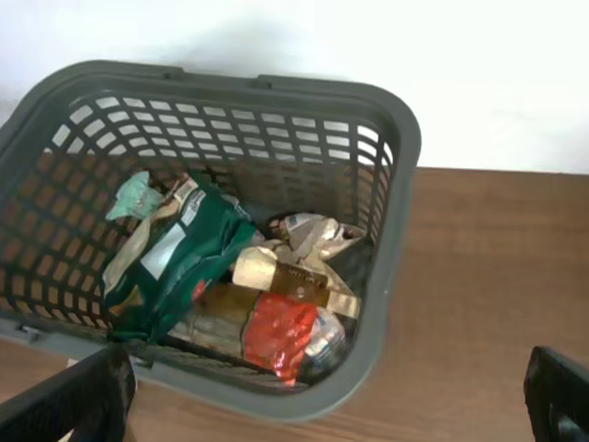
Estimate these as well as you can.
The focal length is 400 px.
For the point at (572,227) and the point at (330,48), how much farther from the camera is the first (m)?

0.076 metres.

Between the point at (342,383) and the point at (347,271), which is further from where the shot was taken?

The point at (347,271).

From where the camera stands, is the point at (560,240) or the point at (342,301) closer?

The point at (342,301).

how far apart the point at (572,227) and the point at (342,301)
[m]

0.379 metres.

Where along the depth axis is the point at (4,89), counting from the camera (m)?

0.684 metres.

